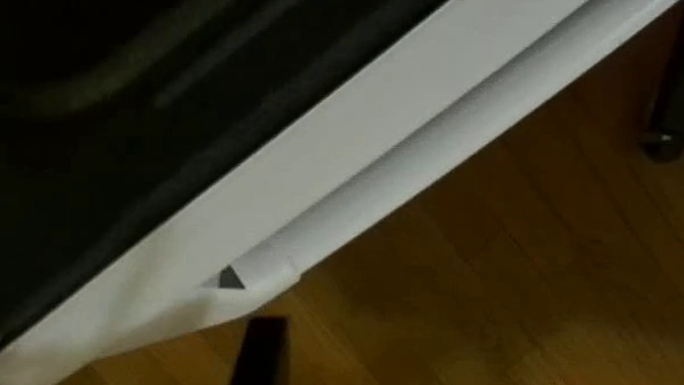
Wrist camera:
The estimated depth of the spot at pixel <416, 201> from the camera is 0.976 m.
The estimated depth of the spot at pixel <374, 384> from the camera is 1.004 m.
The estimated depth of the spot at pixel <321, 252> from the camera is 0.325 m.
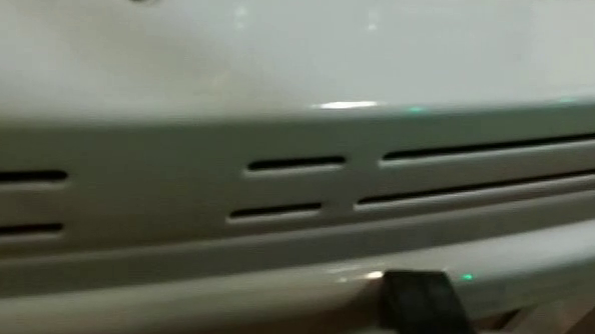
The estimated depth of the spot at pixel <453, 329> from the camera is 0.138 m.
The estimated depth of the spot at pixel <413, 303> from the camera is 0.147 m.
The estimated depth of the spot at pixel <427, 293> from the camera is 0.151 m.
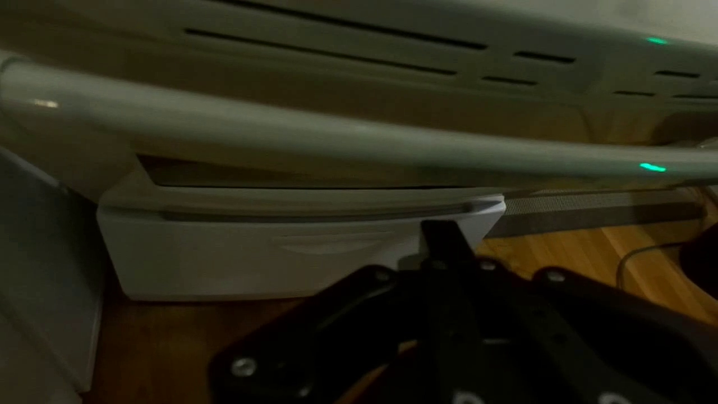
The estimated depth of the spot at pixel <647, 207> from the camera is 1.232 m.
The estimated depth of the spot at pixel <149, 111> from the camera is 0.109 m.
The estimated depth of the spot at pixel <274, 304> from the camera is 0.774 m.
